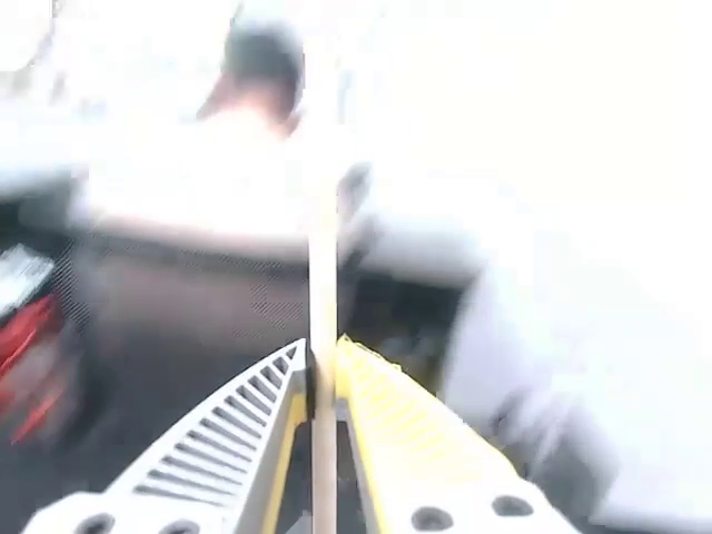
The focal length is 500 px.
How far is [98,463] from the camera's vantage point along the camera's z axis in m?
0.517

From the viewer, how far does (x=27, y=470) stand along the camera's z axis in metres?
0.497

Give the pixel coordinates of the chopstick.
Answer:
(323, 255)
